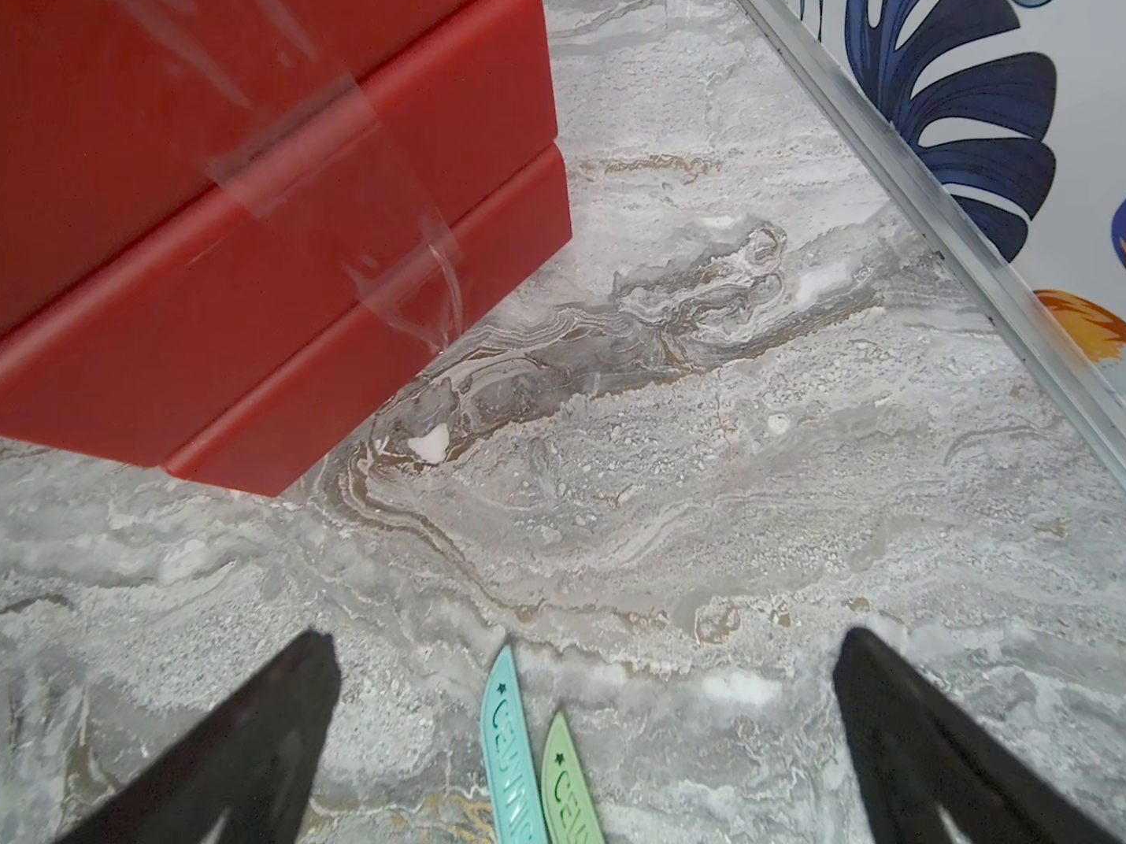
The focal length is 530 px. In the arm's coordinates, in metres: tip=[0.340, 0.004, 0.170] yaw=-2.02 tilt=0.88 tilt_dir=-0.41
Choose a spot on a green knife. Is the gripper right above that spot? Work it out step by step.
Green knife: pixel (567, 796)
Going straight down, the gripper lands at: (606, 633)
Gap right in the image ≈ -0.016 m
Gap up in the image ≈ -0.057 m
Image right, in the arm's axes = (cos(yaw), sin(yaw)) = (cos(-2.02), sin(-2.02)) = (-0.434, -0.901)
Image up, in the arm's axes = (-sin(yaw), cos(yaw)) = (0.901, -0.434)
Move = gap right × image right + gap up × image up = -0.016 × (-0.434, -0.901) + (-0.057) × (0.901, -0.434) = (-0.044, 0.039) m
Goal = tip + move = (0.340, 0.004) + (-0.044, 0.039) = (0.296, 0.043) m
Length of the move = √((-0.044)² + 0.039²) = 0.059 m
Lined up (within 0.02 m)? 0.059 ≥ 0.02, so no
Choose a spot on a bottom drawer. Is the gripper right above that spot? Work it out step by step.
Bottom drawer: pixel (273, 435)
Going straight down, the gripper lands at: (606, 633)
Gap right in the image ≈ -0.145 m
Gap up in the image ≈ 0.072 m
Image right, in the arm's axes = (cos(yaw), sin(yaw)) = (cos(-2.02), sin(-2.02)) = (-0.434, -0.901)
Image up, in the arm's axes = (-sin(yaw), cos(yaw)) = (0.901, -0.434)
Move = gap right × image right + gap up × image up = -0.145 × (-0.434, -0.901) + 0.072 × (0.901, -0.434) = (0.128, 0.099) m
Goal = tip + move = (0.340, 0.004) + (0.128, 0.099) = (0.468, 0.103) m
Length of the move = √(0.128² + 0.099²) = 0.162 m
Lined up (within 0.02 m)? 0.162 ≥ 0.02, so no
